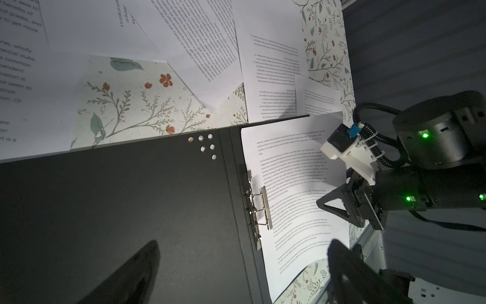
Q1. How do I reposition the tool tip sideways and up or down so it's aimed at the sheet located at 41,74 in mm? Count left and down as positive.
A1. (+186, -77)

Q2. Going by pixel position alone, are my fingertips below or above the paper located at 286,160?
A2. below

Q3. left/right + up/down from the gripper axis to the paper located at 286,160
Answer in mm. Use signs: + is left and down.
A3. (-93, +87)

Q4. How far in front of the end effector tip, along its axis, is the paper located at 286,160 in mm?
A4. 247

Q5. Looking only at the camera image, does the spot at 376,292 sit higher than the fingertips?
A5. no

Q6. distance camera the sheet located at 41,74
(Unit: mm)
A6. 159

